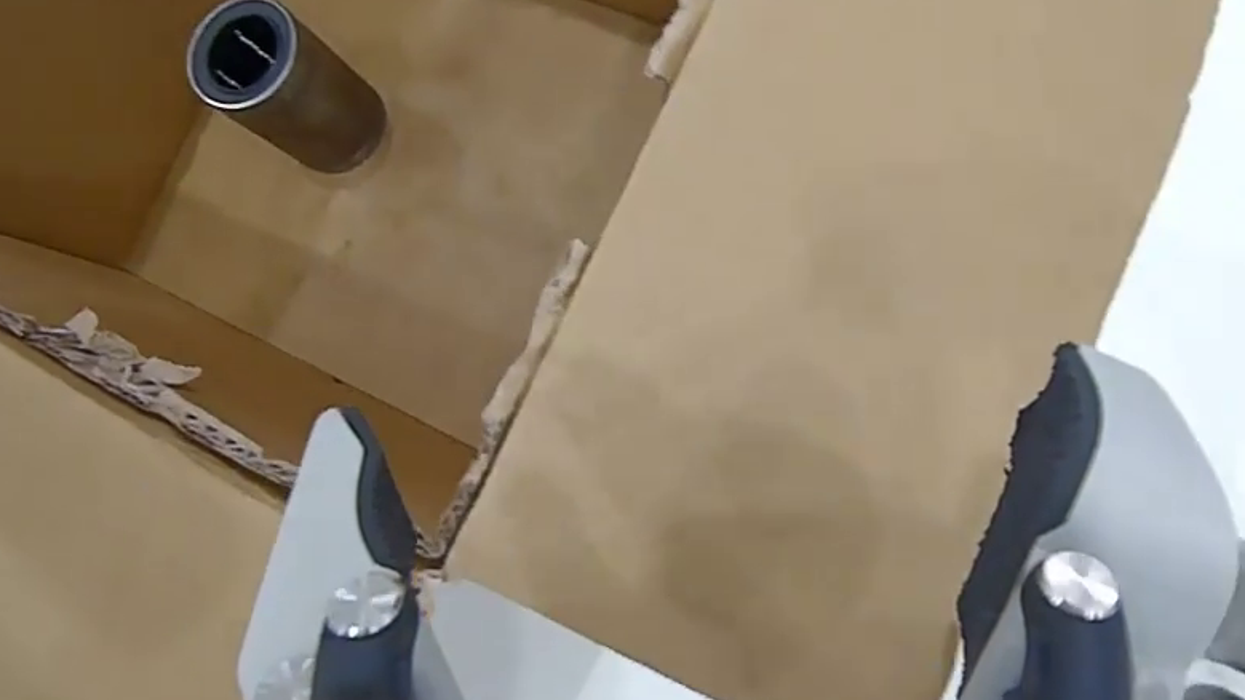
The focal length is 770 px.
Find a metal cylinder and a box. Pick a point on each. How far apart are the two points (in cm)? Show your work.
Metal cylinder: at (261, 66), depth ≈ 33.1 cm
Box: at (844, 83), depth ≈ 18.8 cm
Offset across the image ≈ 24.4 cm
Depth offset = 33.1 - 18.8 = 14.3 cm
Straight-line distance = sqrt(offset across the image^2 + depth offset^2) = sqrt(24.4^2 + 14.3^2) = 28.3 cm
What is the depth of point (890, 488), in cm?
18.0
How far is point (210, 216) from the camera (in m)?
0.38
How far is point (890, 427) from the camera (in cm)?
18.1
